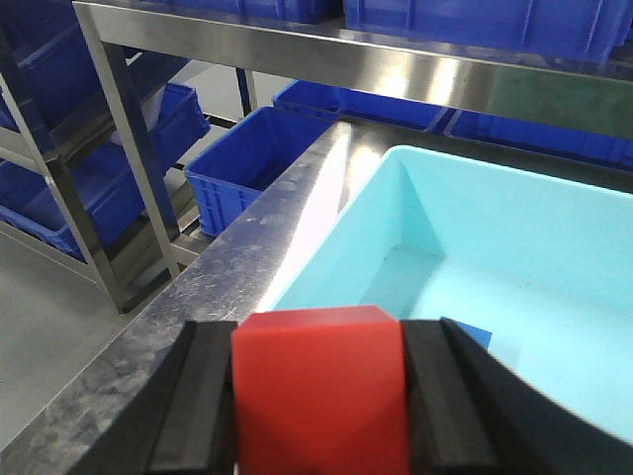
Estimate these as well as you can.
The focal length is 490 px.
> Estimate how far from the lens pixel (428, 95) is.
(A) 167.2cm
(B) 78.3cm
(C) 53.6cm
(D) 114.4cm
(C)
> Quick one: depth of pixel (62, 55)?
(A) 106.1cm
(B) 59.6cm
(A)
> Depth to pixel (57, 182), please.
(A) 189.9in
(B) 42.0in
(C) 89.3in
(B)
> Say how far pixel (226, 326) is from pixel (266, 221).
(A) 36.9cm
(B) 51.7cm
(A)
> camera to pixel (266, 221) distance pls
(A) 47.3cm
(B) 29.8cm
(A)
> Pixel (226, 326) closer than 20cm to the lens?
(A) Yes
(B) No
(A)
